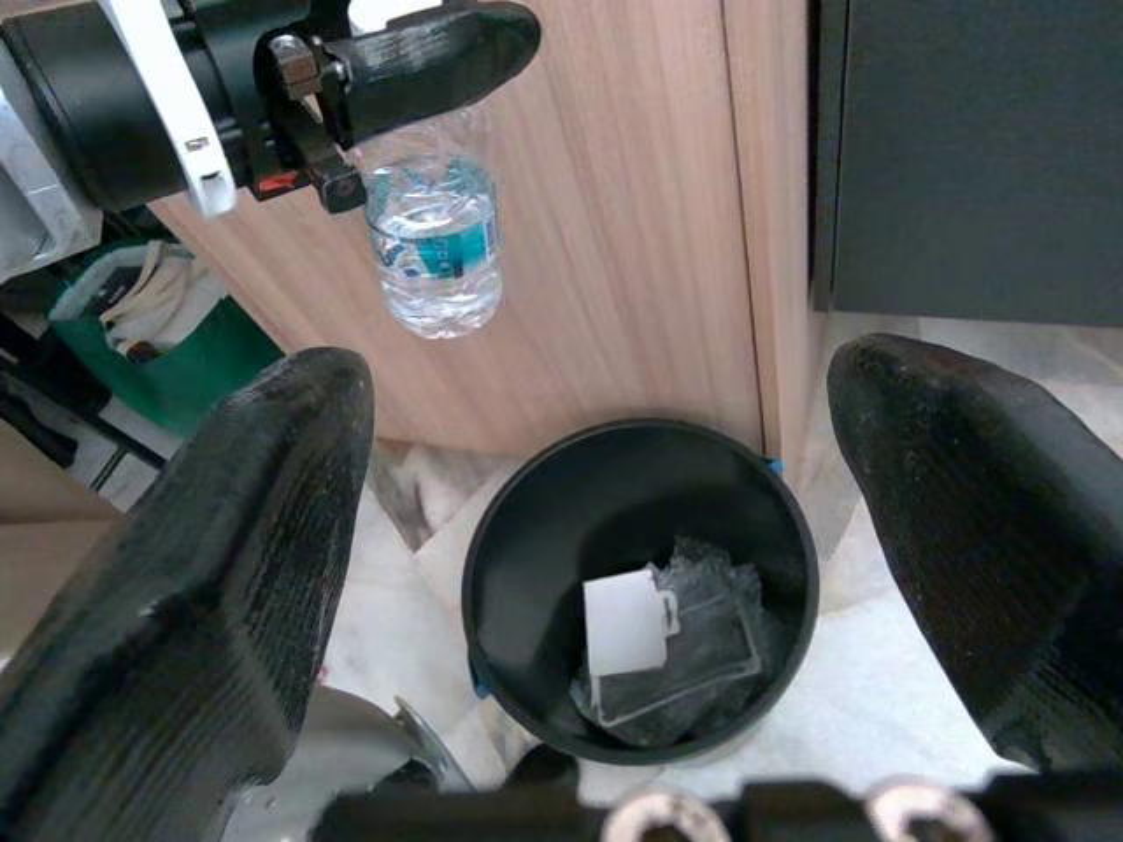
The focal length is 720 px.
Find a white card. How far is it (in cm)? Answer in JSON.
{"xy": [627, 620], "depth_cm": 66.7}
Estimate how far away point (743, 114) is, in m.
0.387
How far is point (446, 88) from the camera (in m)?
0.206
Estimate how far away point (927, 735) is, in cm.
61.4
